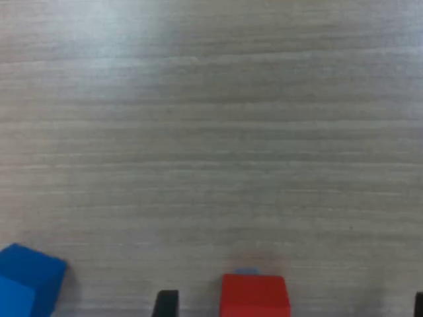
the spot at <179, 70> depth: 16.0 centimetres.
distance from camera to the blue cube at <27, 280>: 15.3 centimetres.
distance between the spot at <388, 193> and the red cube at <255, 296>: 6.6 centimetres.
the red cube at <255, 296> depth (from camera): 15.1 centimetres.
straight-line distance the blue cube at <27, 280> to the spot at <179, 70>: 9.9 centimetres.
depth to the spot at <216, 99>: 16.0 centimetres.
